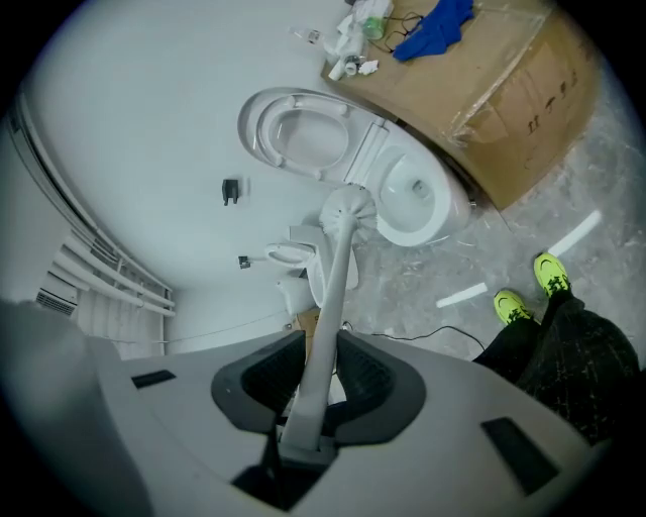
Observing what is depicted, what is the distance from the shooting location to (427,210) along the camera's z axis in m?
0.63

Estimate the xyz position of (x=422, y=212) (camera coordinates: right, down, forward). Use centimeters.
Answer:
(47.8, -21.9, 64.3)

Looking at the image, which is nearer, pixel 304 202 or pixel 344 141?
pixel 344 141

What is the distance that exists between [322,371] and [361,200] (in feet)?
0.57

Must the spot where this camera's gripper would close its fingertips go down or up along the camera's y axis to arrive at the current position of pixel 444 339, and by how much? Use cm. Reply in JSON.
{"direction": "down", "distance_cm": 43.9}

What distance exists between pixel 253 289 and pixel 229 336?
3.497 ft

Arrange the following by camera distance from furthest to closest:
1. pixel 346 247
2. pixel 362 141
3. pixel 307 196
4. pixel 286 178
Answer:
pixel 307 196 → pixel 286 178 → pixel 362 141 → pixel 346 247

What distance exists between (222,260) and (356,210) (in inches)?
87.87

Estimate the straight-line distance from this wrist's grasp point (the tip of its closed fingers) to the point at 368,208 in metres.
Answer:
0.14

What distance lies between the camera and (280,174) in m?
1.02

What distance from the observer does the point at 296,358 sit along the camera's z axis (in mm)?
88

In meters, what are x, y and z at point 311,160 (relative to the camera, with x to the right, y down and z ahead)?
(-0.057, -0.479, 0.670)

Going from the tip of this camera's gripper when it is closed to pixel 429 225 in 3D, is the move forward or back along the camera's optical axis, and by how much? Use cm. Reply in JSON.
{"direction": "forward", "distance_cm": 30.9}

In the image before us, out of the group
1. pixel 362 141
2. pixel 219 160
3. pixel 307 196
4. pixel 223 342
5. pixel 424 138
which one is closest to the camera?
pixel 424 138

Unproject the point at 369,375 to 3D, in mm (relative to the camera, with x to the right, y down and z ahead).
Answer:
(24, 61, 66)

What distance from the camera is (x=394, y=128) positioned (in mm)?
463

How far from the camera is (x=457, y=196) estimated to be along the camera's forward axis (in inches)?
14.97

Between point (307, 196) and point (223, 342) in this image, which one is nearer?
point (307, 196)

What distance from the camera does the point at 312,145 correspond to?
61.5 cm

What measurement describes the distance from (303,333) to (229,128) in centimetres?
107.9

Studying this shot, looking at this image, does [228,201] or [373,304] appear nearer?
[228,201]

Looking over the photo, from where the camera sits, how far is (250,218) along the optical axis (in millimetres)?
1360

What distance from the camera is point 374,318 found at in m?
1.29

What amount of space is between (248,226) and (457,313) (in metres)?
1.82

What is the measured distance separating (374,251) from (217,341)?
122.60 inches

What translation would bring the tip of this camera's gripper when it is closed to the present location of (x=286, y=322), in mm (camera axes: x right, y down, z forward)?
(-755, 1279, 2855)

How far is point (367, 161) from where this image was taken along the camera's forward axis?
61.6 cm
